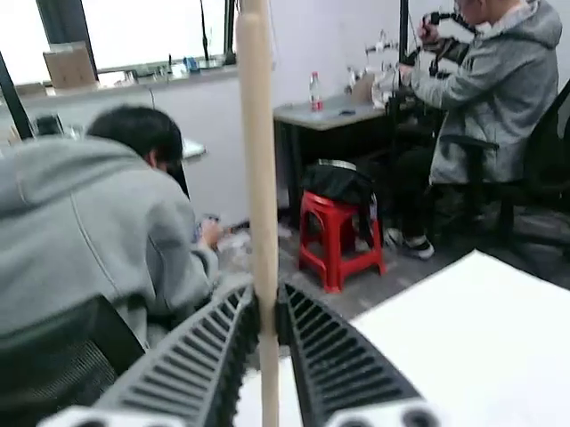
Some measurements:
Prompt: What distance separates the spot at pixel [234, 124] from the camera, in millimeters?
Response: 2217 millimeters.

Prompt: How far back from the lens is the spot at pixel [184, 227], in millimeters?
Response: 817 millimeters.

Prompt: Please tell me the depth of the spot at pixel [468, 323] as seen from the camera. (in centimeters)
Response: 54.2 centimeters.

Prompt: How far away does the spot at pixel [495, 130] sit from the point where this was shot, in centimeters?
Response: 157.9 centimeters.

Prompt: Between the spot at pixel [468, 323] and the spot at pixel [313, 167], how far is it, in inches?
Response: 55.8 inches.

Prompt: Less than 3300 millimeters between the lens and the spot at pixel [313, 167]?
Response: Yes.

